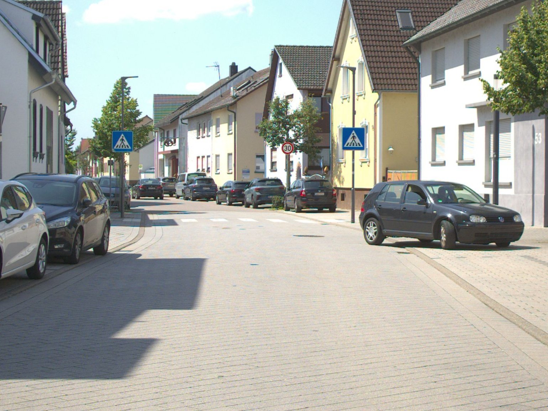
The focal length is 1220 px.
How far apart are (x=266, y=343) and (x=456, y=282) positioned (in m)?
7.73

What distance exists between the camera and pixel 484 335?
1228 cm

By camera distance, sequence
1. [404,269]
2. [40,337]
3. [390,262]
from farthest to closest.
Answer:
[390,262] → [404,269] → [40,337]

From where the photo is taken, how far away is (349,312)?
13.9 m

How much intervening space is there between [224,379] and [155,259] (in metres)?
13.1

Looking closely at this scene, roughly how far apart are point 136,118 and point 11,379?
42.4 metres

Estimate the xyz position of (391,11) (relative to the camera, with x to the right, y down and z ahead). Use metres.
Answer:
(5.28, -8.69, 54.96)

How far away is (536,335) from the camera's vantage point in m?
12.4

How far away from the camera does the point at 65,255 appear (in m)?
19.9

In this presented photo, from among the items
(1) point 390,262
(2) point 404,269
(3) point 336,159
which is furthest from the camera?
(3) point 336,159

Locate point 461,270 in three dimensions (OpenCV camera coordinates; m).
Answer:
(3.09, 1.06, 20.15)

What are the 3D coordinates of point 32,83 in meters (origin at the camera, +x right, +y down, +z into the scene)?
(-7.32, -3.66, 37.05)

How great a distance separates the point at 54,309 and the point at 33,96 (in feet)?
78.6

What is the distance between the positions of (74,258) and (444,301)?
7135 millimetres

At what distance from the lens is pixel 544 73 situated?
27773 mm

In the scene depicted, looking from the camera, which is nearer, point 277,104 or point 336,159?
point 336,159

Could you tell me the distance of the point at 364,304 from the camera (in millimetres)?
14918

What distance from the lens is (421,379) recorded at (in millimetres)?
9433

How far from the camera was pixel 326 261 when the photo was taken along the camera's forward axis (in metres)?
21.9

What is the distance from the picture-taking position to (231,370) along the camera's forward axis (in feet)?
31.3

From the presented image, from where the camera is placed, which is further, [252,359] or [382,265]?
[382,265]

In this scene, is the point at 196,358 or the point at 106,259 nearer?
the point at 196,358

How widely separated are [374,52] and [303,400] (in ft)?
149
